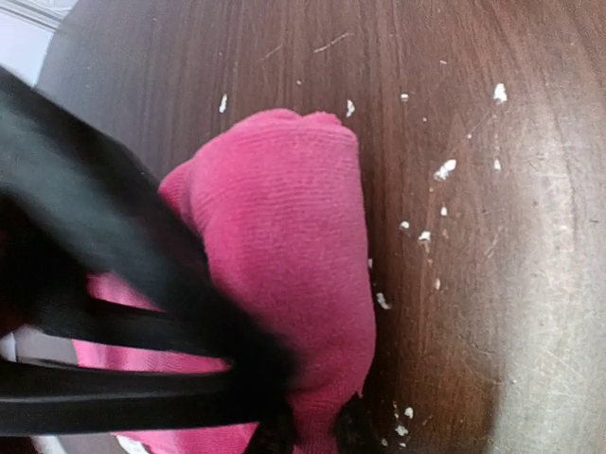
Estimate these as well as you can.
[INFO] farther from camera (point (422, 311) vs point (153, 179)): point (153, 179)
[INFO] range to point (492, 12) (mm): 84
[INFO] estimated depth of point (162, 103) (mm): 161
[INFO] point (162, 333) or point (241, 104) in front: point (162, 333)
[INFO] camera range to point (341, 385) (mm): 79
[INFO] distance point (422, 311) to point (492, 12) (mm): 111
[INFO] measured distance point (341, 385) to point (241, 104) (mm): 118
